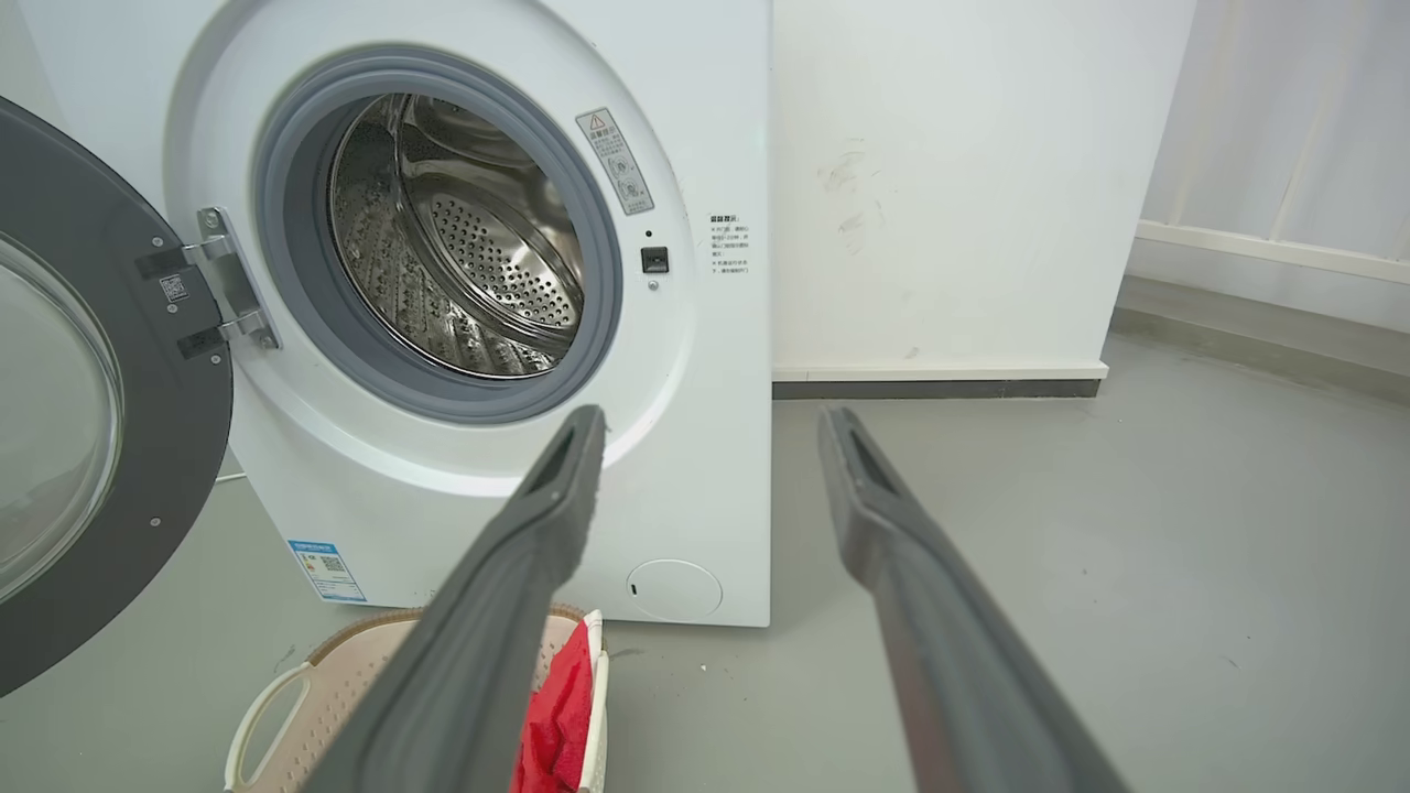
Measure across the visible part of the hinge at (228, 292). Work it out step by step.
Real size ≈ 11.6 cm
Endpoints: (197, 216), (246, 335)
Apparent size = √((246 - 197)² + (335 - 216)²) = 129 px
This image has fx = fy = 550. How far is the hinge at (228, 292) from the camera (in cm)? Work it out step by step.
Distance = focal length × real size / apparent size = 550 × 11.6 / 129 = 49.5 cm
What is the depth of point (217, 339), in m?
0.504
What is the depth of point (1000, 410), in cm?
108.5
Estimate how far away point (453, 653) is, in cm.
6.3
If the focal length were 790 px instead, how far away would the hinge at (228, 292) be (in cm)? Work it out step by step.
Distance = focal length × real size / apparent size = 790 × 11.6 / 129 = 71.0 cm
